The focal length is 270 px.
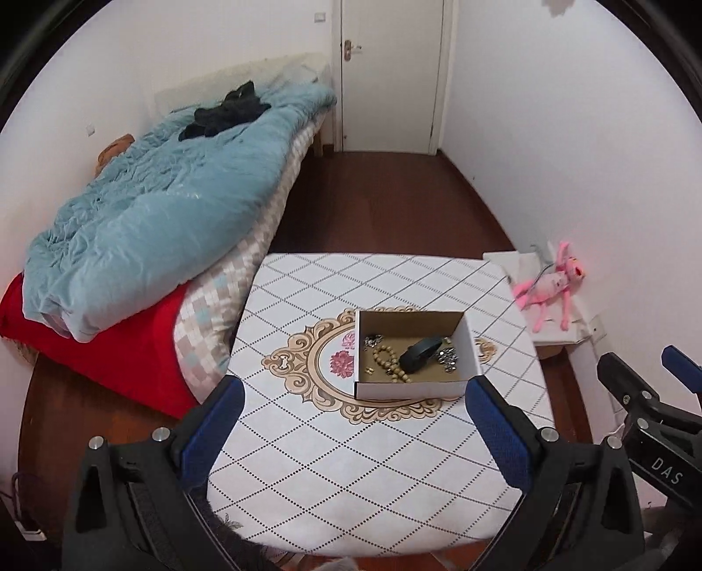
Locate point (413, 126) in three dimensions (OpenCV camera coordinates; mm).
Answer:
(524, -1477, 1944)

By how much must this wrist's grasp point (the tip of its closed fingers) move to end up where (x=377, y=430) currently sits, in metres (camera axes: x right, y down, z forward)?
(0.036, 0.157, 0.227)

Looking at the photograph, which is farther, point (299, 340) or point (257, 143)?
point (257, 143)

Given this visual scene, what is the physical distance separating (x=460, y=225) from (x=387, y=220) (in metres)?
0.436

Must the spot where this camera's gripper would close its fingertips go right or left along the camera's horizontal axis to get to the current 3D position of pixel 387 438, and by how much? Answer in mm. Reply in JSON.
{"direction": "right", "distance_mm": 50}

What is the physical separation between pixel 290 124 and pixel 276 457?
4.131ft

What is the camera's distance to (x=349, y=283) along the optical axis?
0.541 metres

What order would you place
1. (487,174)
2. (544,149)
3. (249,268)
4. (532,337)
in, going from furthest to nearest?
(487,174), (544,149), (532,337), (249,268)

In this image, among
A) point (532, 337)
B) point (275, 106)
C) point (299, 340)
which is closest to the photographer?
point (299, 340)

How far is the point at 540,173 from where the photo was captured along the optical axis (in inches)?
34.96

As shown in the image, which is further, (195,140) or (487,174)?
(487,174)

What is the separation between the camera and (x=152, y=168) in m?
0.875

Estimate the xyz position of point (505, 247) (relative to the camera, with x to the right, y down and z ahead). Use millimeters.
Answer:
(824, -274, 1274)

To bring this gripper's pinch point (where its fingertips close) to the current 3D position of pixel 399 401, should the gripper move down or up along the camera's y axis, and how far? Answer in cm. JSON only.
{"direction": "down", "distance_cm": 12.3}

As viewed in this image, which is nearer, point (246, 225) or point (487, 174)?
point (246, 225)

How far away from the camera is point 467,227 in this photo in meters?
1.445

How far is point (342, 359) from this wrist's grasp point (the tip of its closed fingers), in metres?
0.310

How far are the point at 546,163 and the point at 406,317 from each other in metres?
1.046

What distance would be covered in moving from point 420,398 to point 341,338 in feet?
0.548

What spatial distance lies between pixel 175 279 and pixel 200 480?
471 millimetres

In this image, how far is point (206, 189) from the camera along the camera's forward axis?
1.666 feet

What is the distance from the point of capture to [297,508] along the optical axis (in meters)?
0.279

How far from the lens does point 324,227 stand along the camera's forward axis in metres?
1.400

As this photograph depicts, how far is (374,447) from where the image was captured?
0.341 m

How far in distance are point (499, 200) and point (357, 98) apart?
1.397 m

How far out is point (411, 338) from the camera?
0.456m

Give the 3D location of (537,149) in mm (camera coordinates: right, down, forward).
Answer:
(830, -666, 863)
